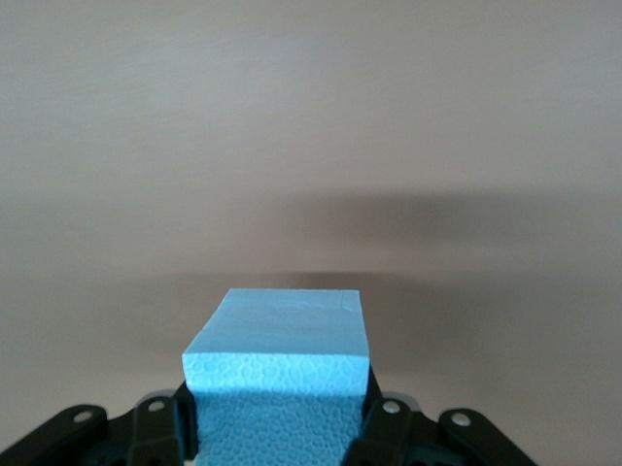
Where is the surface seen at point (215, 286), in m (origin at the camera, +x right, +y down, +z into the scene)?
(-0.063, 0.033, 0.239)

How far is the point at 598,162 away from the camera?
0.705ft

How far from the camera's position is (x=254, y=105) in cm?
21.4

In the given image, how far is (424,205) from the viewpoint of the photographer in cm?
22.4

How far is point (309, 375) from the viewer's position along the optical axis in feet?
0.386

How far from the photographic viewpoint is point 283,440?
0.120m

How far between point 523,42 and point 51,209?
29.1 centimetres

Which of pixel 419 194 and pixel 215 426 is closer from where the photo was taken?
pixel 215 426

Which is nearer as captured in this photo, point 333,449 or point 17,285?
point 333,449

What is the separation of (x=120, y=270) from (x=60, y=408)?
11.6 centimetres

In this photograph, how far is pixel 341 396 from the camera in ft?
0.388

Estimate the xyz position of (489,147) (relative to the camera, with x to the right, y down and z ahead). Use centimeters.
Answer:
(10.1, -5.0, 21.5)

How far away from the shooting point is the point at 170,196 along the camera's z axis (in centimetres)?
22.7

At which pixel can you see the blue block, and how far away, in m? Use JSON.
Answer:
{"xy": [276, 374], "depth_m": 0.118}

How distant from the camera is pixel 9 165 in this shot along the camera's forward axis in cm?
22.6

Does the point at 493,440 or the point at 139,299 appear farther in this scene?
the point at 139,299

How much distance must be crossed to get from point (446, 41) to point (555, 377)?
0.223 metres

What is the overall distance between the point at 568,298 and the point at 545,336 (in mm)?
28
